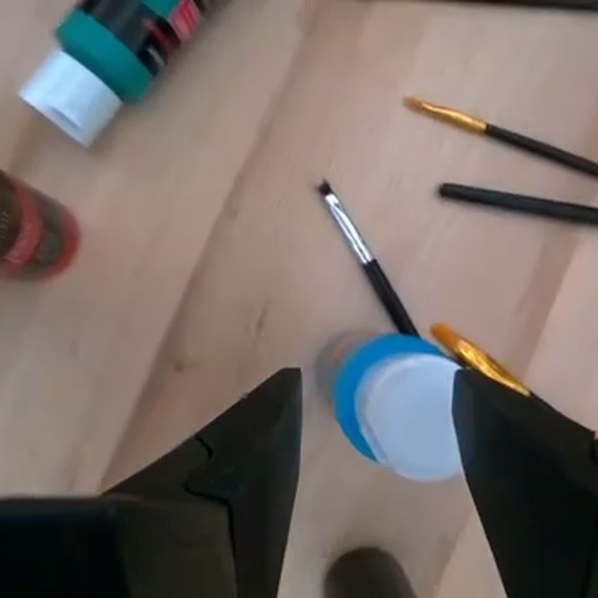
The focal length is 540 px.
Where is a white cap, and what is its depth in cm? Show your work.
Position in the image: (67, 93)
Endpoints: (53, 121), (91, 73)
Apparent size = sqrt((91 - 53)^2 + (121 - 73)^2) = 61 px
Physical size ≈ 2.0 cm
Depth = focal length * physical size / apparent size = 540 * 2.0 / 61 = 17.7 cm
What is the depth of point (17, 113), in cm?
20.2
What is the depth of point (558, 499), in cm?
6.6
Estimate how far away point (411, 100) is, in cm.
21.8
